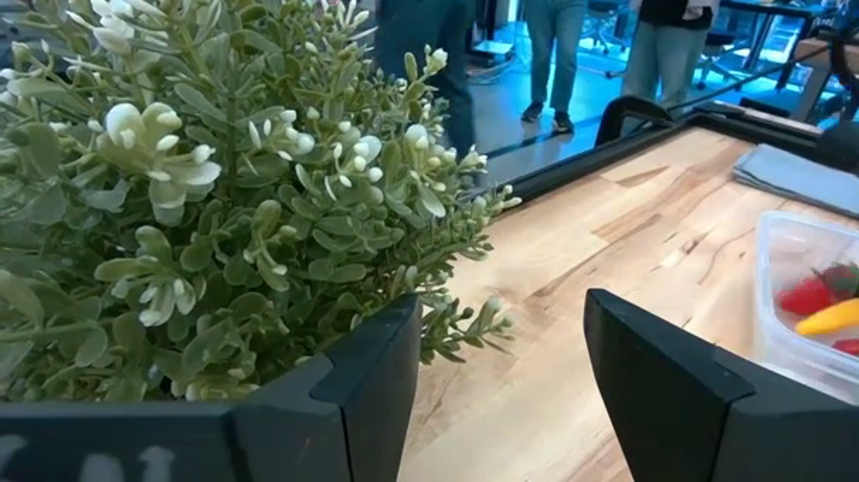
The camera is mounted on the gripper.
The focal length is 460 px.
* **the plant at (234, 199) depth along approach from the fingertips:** 13 millimeters
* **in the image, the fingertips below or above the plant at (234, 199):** Below
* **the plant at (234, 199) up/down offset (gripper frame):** Up: 24 millimeters
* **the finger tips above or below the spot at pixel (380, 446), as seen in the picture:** Above
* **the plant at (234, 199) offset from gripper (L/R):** Left: 66 millimeters
